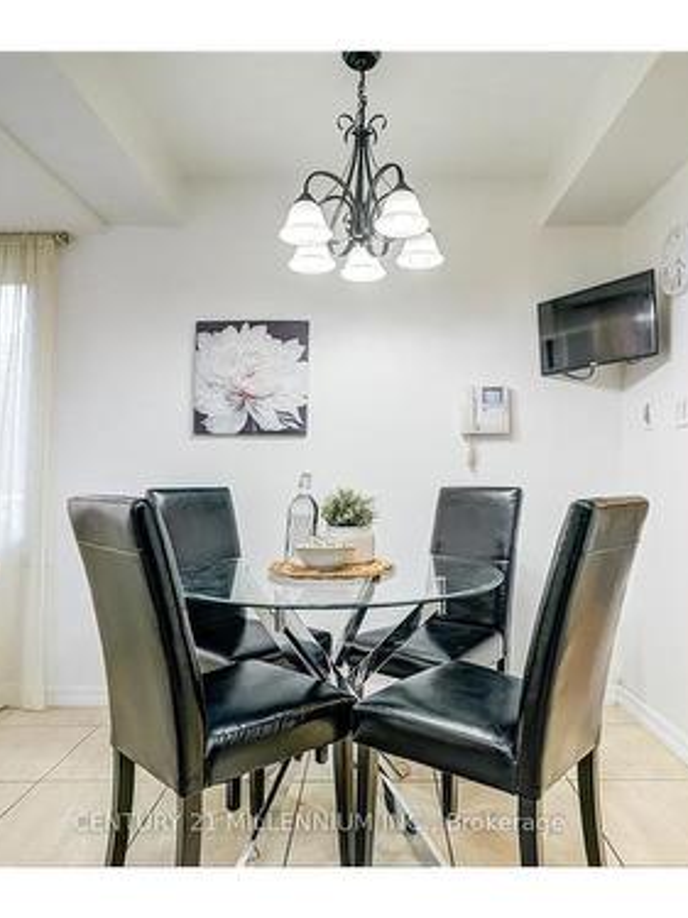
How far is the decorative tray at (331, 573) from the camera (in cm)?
192.8
